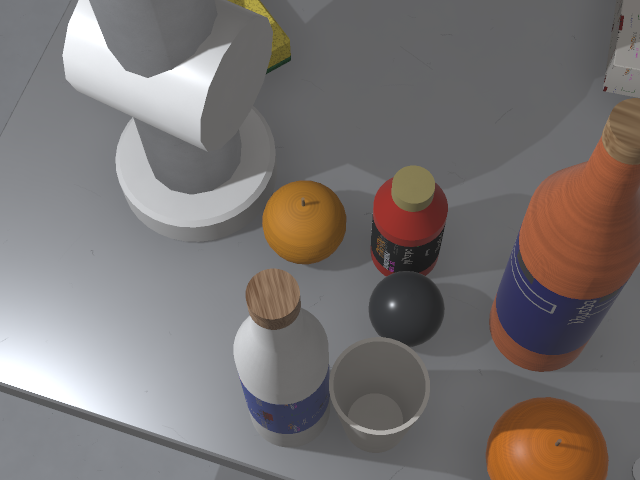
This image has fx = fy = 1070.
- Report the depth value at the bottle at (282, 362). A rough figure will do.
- 64 cm
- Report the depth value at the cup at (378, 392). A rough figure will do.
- 79 cm
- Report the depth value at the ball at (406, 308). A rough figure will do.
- 77 cm
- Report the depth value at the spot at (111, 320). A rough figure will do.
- 83 cm
